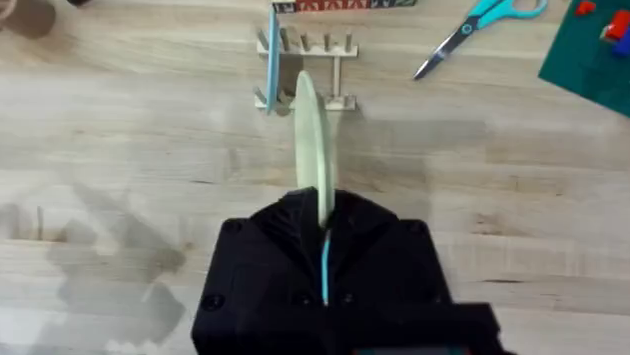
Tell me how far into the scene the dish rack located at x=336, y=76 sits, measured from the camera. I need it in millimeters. It's about 460 mm away.
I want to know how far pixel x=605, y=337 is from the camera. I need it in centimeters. Looks like 45.8 cm.
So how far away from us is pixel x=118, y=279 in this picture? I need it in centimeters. It's roughly 48.3 cm from the lens.
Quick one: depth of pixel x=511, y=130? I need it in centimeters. 46.1 cm from the camera.
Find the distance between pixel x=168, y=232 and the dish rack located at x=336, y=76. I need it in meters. About 0.297 m, straight-line.
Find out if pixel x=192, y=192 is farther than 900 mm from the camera No
